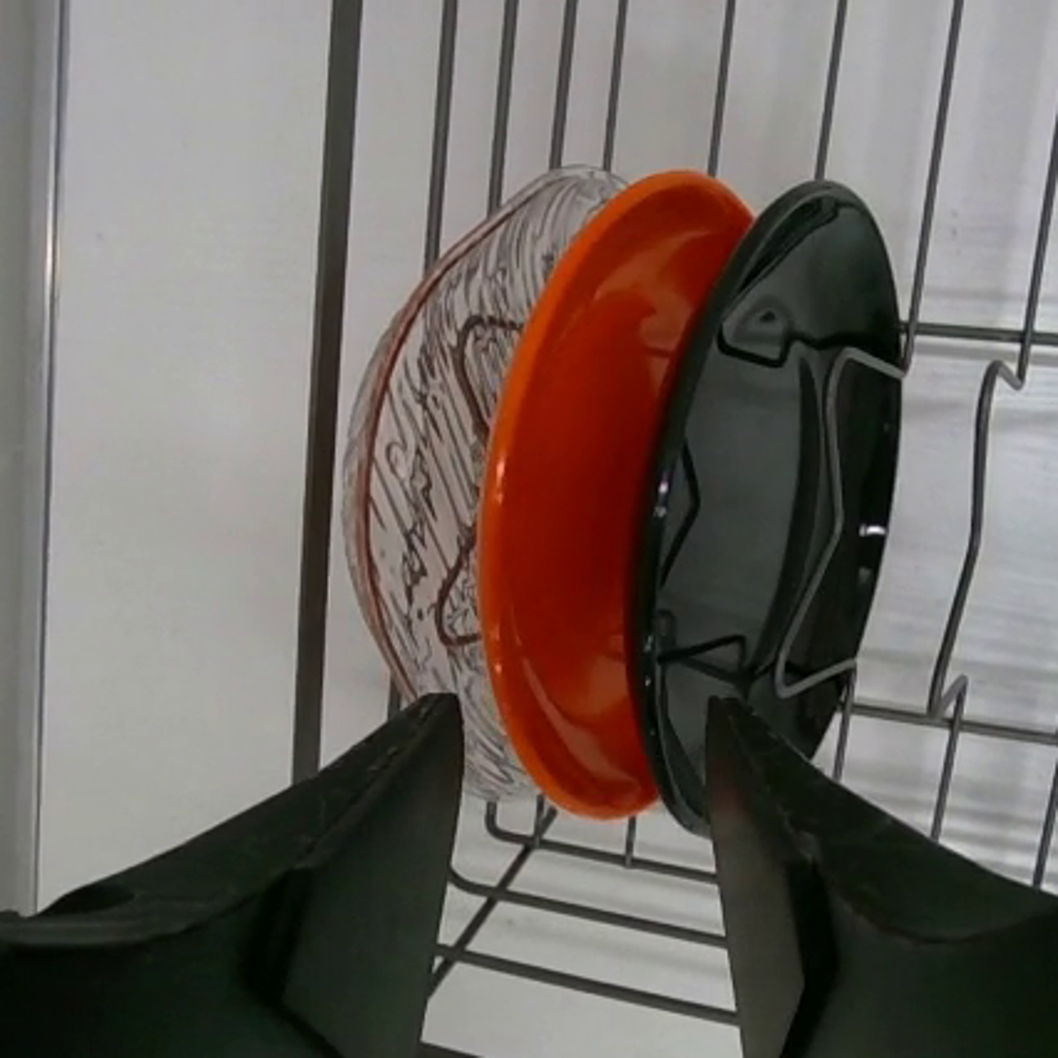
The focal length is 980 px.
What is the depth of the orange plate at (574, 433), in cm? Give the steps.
Real size ≈ 12.4 cm
Edges: (544, 790), (646, 181)
Apparent size = √((646 - 544)² + (790 - 181)²) = 617 px
Distance from the camera = focal length × real size / apparent size = 980 × 12.4 / 617 = 19.7 cm
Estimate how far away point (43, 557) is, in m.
0.370
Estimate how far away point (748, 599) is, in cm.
20.4
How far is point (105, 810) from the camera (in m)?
0.378
